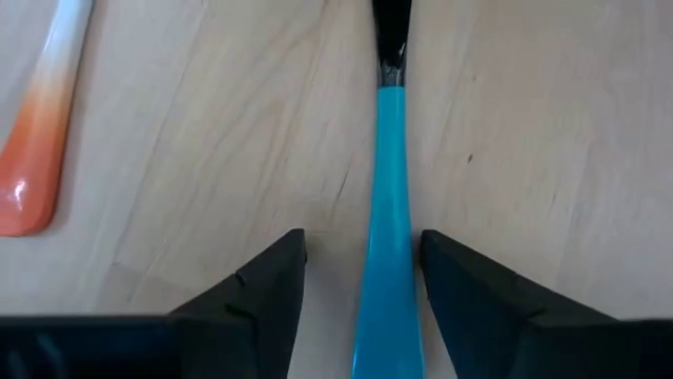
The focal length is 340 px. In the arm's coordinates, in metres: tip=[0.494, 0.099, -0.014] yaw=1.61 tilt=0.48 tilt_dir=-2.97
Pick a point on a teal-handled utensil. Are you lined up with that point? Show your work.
Teal-handled utensil: pixel (388, 211)
Going straight down, the gripper lands at: (368, 246)
Offset right in the picture ≈ 0.005 m
Offset up in the picture ≈ 0.011 m
Picture right, in the arm's axes = (cos(yaw), sin(yaw)) = (cos(1.61), sin(1.61)) = (-0.039, 0.999)
Picture up, in the arm's axes = (-sin(yaw), cos(yaw)) = (-0.999, -0.039)
Move = offset right × picture right + offset up × picture up = 0.005 × (-0.039, 0.999) + 0.011 × (-0.999, -0.039) = (-0.011, 0.005) m
Target = tip + move = (0.494, 0.099) + (-0.011, 0.005) = (0.483, 0.104) m
Length of the move = √((-0.011)² + 0.005²) = 0.012 m
Lined up (within 0.02 m)? 0.012 < 0.02, so yes
